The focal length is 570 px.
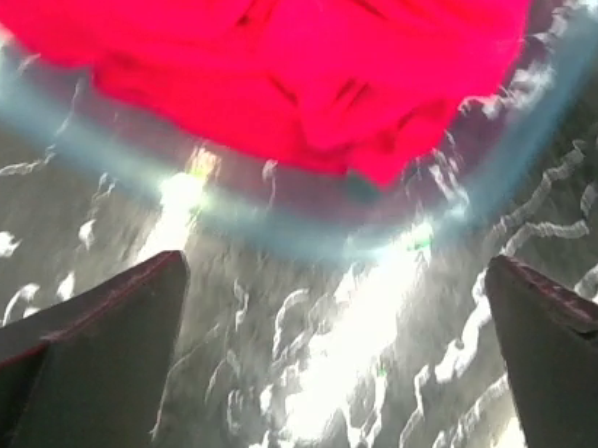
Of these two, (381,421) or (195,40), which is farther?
(381,421)

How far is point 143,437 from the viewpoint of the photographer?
127 millimetres

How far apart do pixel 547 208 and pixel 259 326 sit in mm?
171

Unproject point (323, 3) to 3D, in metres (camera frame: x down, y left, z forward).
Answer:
(-0.096, -0.011, 0.242)

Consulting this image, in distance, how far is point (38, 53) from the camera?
23.8 centimetres

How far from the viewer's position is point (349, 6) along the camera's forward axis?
0.243 m

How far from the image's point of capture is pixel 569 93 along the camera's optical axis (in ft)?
0.939

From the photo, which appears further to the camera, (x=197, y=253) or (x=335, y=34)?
(x=197, y=253)

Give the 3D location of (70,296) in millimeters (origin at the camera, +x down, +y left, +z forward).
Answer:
(39, 123, 320)

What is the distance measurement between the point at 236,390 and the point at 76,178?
146 mm

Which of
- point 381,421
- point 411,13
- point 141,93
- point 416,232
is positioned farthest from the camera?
point 381,421

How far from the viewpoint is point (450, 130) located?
0.293m

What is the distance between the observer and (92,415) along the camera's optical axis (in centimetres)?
9.9

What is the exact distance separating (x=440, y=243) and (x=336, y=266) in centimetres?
5.8

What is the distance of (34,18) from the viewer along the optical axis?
0.781 feet

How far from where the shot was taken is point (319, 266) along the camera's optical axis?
1.022 feet

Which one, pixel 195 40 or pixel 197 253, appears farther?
pixel 197 253

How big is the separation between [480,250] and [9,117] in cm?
25.8

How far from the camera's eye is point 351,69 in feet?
0.818

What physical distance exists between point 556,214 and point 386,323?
111mm

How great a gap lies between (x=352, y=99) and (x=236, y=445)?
20.9cm

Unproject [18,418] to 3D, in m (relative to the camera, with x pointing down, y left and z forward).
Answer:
(0.025, 0.036, 0.077)

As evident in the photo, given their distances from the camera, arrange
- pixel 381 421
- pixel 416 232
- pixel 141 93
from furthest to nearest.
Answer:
pixel 381 421, pixel 416 232, pixel 141 93
